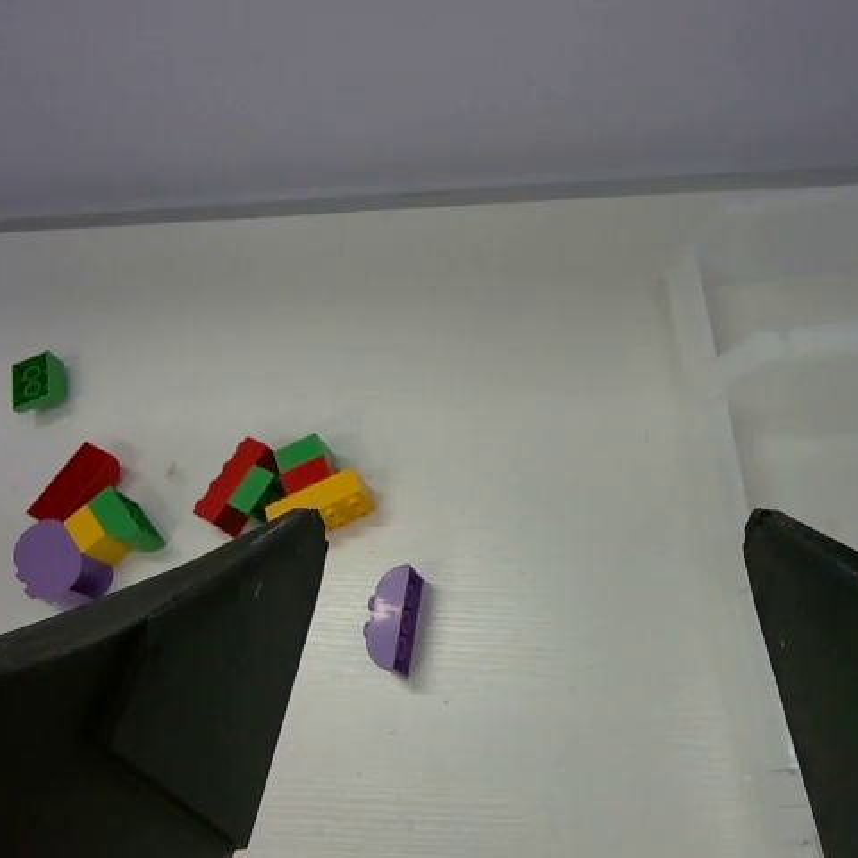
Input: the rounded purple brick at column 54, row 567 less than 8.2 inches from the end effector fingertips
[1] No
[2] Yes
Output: [1]
